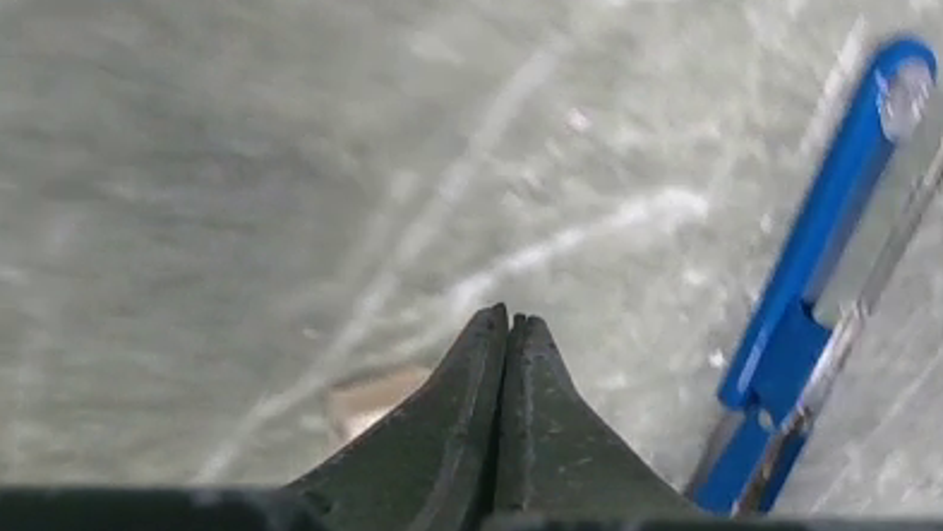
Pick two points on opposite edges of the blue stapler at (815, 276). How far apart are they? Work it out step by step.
Real size ≈ 3.6 cm
Edges: (781, 259), (871, 304)
Size in the image = √((871 - 781)² + (304 - 259)²) = 101 px
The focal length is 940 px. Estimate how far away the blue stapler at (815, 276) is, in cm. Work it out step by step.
Distance from the camera = focal length · real size / size in the image = 940 · 3.6 / 101 = 33.5 cm
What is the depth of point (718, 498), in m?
0.361
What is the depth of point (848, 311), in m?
0.338
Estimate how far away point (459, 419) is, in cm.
9.8
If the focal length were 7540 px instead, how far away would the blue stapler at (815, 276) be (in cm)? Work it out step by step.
Distance from the camera = focal length · real size / size in the image = 7540 · 3.6 / 101 = 268.8 cm
